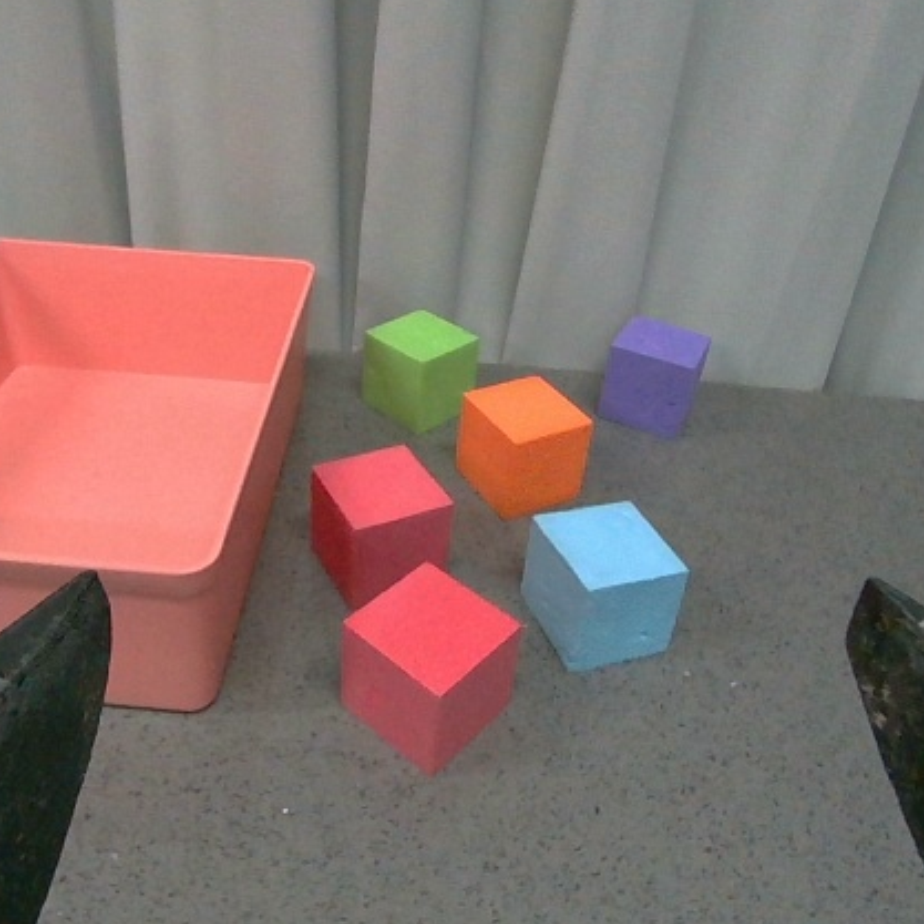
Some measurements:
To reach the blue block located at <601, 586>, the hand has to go right.
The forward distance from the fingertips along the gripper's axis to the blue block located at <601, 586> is 26 cm.
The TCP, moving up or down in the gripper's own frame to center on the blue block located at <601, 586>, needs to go 21 cm down.
